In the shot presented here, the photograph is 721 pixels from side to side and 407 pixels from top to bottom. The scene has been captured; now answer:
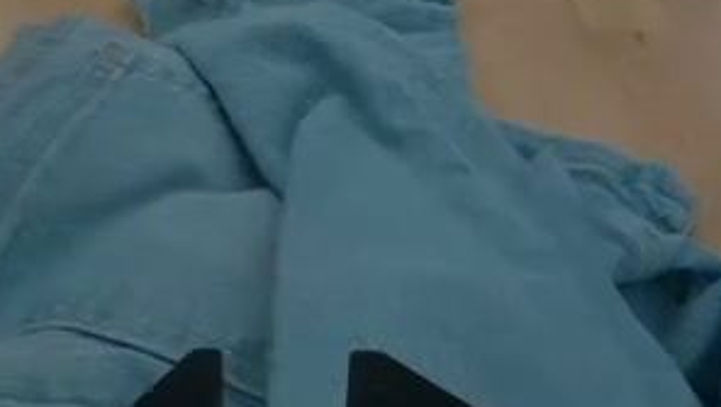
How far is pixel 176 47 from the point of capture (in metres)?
0.310

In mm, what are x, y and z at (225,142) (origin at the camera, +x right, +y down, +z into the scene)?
(-45, -20, 258)

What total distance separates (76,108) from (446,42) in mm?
191

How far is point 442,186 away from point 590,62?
0.197 meters

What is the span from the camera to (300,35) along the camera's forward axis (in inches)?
11.57

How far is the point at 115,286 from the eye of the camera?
184mm

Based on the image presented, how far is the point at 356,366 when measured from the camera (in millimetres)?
103

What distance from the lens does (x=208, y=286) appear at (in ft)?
0.624

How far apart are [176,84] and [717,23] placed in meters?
0.301

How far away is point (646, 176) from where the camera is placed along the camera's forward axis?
1.064 feet

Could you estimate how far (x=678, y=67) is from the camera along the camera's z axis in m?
0.416

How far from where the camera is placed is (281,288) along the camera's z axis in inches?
7.22

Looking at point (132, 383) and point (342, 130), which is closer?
point (132, 383)

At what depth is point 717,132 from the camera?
37.9 centimetres

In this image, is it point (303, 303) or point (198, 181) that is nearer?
point (303, 303)

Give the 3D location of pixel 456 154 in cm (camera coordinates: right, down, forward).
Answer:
(2.9, -1.5, 26.5)

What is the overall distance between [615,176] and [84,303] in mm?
221

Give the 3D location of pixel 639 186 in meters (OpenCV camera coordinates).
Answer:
(0.102, -0.006, 0.321)

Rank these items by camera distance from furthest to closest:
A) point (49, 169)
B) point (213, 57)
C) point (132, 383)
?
point (213, 57) > point (49, 169) > point (132, 383)

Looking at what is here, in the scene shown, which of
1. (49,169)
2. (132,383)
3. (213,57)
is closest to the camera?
(132,383)

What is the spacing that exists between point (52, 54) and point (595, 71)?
0.259 metres

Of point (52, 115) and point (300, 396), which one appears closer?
point (300, 396)

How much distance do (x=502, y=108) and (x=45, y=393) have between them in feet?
0.916
